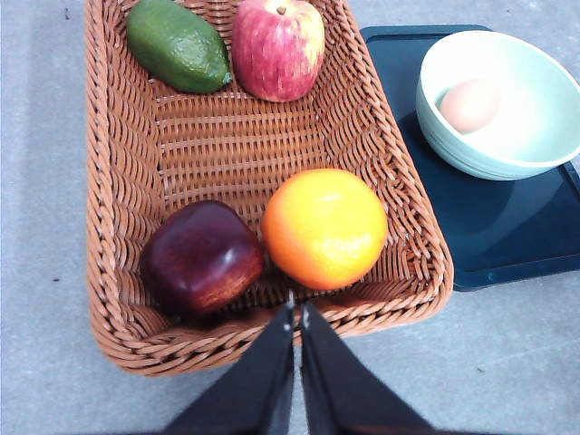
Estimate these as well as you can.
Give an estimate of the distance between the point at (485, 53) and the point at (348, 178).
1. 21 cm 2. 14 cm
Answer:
1. 21 cm
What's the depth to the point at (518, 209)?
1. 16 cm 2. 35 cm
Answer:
2. 35 cm
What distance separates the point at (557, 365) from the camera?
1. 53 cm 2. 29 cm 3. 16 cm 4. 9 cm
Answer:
2. 29 cm
